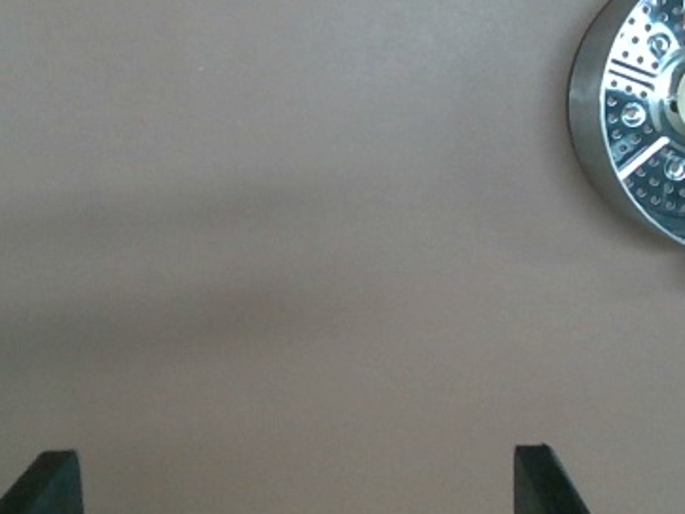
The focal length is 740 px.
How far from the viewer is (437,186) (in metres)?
0.607

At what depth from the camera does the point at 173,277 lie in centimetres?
62.2

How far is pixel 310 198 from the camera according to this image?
607 millimetres

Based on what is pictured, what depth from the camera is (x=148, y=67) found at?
1.915 feet

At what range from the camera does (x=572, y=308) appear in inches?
24.84

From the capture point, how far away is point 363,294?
2.053 feet

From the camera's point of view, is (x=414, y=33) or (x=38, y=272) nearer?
(x=414, y=33)

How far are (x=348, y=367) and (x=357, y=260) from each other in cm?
9.3

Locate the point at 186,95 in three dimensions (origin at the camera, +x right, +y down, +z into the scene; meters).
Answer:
(-0.127, -0.131, 0.589)

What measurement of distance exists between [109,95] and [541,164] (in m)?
0.359

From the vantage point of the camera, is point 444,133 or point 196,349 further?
point 196,349

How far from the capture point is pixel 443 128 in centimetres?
59.6

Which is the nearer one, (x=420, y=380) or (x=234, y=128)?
(x=234, y=128)

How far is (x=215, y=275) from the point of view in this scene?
62.1cm

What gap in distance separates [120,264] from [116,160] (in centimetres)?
8.8

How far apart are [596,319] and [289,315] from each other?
263 millimetres

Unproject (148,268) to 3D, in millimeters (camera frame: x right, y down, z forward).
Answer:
(-162, 9, 620)

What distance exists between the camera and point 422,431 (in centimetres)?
65.3

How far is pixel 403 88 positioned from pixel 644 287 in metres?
0.267

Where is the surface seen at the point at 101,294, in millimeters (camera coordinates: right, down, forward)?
(-203, 31, 625)

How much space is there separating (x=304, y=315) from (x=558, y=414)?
0.238 metres
